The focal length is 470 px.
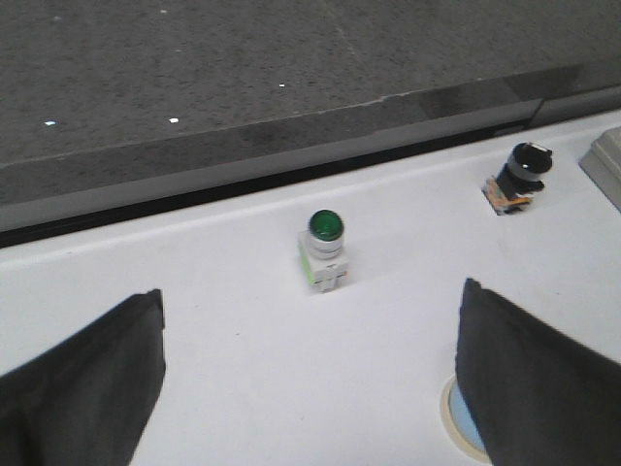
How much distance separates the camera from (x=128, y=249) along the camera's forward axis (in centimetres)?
39.8

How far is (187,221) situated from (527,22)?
1.263ft

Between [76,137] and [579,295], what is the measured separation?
42.0 centimetres

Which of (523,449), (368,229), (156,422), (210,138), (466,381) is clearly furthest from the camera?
(368,229)

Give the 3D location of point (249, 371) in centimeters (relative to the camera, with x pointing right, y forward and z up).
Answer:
(-4.5, 35.1, -11.7)

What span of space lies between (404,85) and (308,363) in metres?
0.239

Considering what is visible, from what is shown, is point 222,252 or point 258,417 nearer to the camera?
point 258,417

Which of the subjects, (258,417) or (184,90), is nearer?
(258,417)

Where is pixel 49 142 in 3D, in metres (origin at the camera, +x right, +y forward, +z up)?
(-0.180, 0.330, 0.048)

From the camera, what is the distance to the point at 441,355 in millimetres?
368

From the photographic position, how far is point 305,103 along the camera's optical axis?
38.0 cm

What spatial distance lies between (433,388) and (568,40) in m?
0.357

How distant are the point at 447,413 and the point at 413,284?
102 millimetres

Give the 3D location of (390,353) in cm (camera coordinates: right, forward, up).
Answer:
(6.1, 36.6, -10.9)

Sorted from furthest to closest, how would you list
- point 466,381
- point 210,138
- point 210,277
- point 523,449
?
1. point 210,277
2. point 210,138
3. point 466,381
4. point 523,449

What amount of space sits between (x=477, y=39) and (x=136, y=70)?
311 mm

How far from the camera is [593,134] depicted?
535mm

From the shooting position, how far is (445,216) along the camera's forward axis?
1.468ft

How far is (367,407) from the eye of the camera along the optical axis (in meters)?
0.343

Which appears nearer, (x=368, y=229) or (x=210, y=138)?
(x=210, y=138)

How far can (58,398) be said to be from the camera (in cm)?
7.2

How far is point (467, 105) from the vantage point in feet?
1.433

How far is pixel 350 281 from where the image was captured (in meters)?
0.399
